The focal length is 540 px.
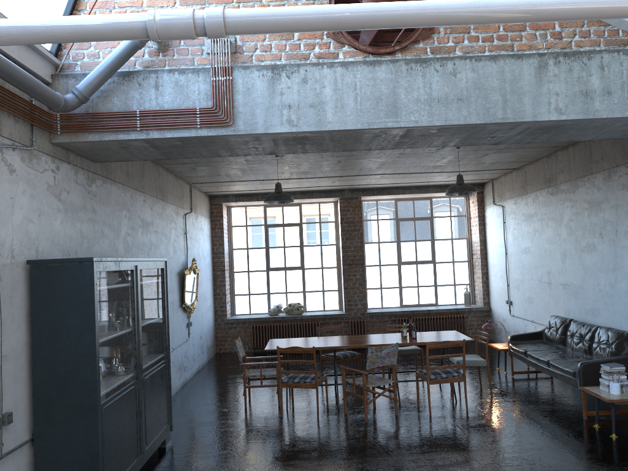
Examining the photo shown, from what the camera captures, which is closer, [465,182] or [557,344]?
[557,344]

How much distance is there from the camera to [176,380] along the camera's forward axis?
9.50 m

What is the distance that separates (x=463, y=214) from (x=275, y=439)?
9374mm

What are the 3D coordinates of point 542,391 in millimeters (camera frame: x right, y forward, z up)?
(3513, 8363, -2400)

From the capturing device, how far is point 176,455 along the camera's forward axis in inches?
248

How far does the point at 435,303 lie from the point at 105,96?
10.9 m

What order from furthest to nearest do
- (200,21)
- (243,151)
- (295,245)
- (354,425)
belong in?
1. (295,245)
2. (354,425)
3. (243,151)
4. (200,21)

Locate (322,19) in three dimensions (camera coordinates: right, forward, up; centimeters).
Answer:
(3, 203, 81)

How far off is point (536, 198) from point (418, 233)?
14.0ft

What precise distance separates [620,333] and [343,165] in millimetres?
5182

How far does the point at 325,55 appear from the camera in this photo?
17.6 ft

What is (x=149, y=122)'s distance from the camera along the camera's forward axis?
523 centimetres

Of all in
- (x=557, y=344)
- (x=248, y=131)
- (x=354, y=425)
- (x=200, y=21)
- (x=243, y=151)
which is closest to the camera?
(x=200, y=21)

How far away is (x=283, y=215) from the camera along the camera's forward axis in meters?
14.3

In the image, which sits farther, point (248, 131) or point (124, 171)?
point (124, 171)

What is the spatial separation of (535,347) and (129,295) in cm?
647

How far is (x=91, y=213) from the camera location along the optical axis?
20.2 ft

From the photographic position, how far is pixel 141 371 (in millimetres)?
5763

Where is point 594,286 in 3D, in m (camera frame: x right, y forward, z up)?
(4.34, 8.42, -0.78)

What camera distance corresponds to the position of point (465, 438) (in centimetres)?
640

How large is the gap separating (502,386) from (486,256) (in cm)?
524

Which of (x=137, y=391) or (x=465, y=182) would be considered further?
(x=465, y=182)

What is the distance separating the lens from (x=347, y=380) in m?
7.63
